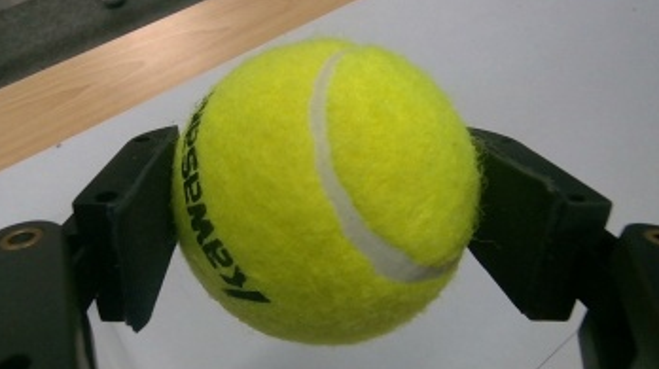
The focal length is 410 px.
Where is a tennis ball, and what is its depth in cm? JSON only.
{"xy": [326, 178], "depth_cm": 5.7}
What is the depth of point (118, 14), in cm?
132.9
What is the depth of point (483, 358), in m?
0.233
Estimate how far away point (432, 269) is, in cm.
6.5
